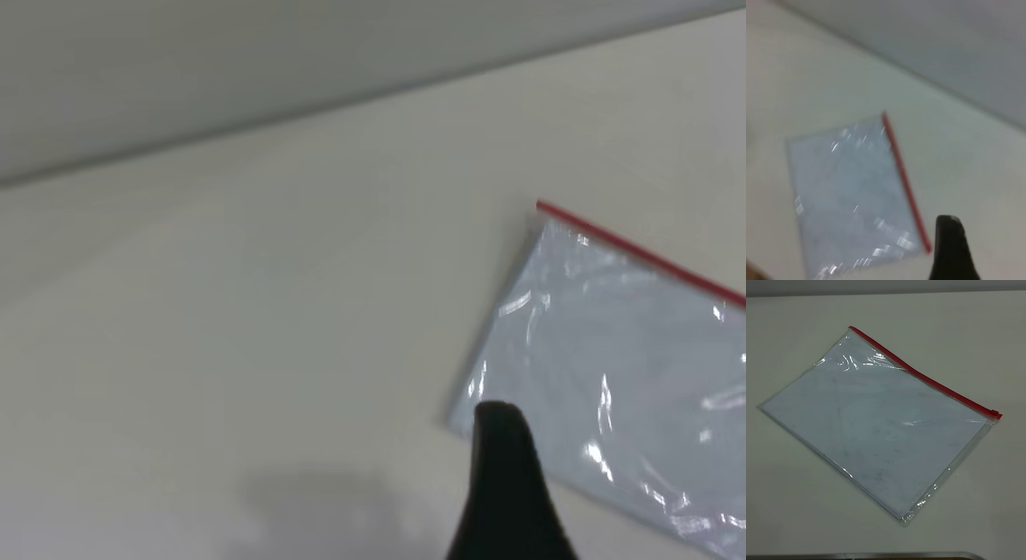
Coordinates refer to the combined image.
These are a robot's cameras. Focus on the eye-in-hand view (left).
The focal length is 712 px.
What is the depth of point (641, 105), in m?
0.733
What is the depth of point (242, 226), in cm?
68.3
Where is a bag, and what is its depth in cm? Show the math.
Position in the image: (619, 350)
Edges: (588, 493), (691, 273)
Apparent span = sqrt((691 - 588)**2 + (493 - 273)**2) = 243 px
Real span ~ 23.1 cm
Distance from the camera = focal length * real span / apparent span = 712 * 23.1 / 243 = 67.7 cm
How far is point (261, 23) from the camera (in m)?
0.578
